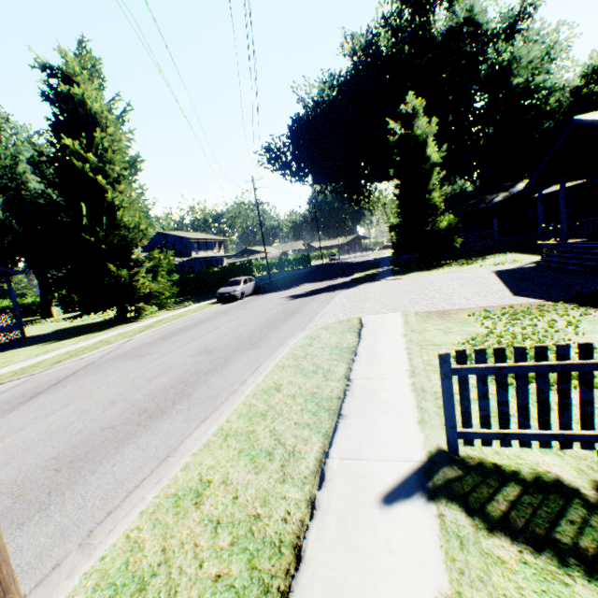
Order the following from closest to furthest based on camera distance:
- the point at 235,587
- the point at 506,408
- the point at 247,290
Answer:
the point at 235,587, the point at 506,408, the point at 247,290

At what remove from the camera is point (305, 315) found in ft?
43.0

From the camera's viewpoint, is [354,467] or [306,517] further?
[354,467]

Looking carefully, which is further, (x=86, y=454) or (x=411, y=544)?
(x=86, y=454)

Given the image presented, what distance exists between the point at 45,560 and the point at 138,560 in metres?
1.19

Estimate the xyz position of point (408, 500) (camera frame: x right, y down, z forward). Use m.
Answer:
(1.09, 2.00, 2.97)

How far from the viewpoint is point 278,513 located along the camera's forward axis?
3.05m

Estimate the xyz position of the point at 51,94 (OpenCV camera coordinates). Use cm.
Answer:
(-1611, -1330, 1948)

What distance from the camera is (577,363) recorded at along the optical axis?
311cm

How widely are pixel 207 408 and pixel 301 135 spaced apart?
48.0 m

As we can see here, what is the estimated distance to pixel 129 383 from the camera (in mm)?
8000

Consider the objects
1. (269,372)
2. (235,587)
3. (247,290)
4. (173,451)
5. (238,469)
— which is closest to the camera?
(235,587)

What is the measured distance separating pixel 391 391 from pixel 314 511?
2626 mm

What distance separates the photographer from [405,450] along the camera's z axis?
3.67 meters

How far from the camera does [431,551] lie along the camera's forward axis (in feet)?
8.06

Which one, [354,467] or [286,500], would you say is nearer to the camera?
[286,500]

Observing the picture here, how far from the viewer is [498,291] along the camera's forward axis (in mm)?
11773

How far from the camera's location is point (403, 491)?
3.08 m

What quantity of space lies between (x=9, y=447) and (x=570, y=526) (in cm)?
839

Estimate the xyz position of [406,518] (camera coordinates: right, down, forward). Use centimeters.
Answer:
(101, 204, 279)

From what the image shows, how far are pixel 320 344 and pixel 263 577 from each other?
20.0 ft

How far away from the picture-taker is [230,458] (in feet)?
13.3

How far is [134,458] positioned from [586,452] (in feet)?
20.2
